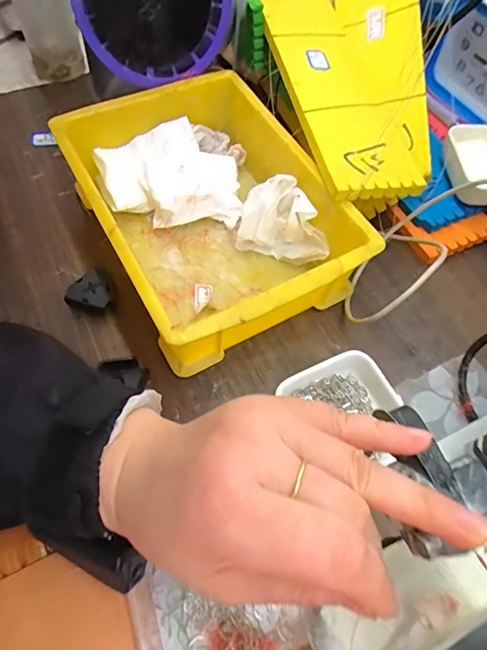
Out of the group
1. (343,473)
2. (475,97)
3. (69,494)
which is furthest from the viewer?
(475,97)

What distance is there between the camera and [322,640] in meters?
0.237

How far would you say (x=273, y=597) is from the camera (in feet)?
0.540

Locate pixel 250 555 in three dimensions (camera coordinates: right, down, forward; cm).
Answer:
(0.2, 7.5, 14.1)

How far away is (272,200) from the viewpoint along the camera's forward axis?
368 mm

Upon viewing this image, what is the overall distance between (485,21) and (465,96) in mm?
73

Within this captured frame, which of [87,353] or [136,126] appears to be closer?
[87,353]

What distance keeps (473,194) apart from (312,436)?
344 millimetres

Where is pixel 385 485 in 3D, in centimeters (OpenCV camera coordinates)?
(5.4, 6.1, 16.3)

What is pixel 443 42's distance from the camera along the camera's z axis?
0.454 metres

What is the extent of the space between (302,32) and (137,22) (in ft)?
0.524

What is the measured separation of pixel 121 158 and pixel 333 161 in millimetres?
194

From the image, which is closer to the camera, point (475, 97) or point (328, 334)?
point (328, 334)

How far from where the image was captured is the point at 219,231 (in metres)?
0.398

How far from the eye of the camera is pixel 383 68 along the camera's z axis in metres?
0.406

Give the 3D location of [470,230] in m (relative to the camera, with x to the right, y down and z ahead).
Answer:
(0.217, -0.090, 0.411)

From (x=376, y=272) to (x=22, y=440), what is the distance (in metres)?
0.312

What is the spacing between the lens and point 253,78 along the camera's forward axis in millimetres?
472

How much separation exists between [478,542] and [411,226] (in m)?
0.320

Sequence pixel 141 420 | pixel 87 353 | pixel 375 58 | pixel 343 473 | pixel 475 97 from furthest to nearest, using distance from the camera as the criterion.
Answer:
1. pixel 475 97
2. pixel 375 58
3. pixel 87 353
4. pixel 141 420
5. pixel 343 473

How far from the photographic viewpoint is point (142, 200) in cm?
39.6

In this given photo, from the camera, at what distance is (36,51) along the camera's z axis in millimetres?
483

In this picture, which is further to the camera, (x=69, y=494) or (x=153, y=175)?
(x=153, y=175)
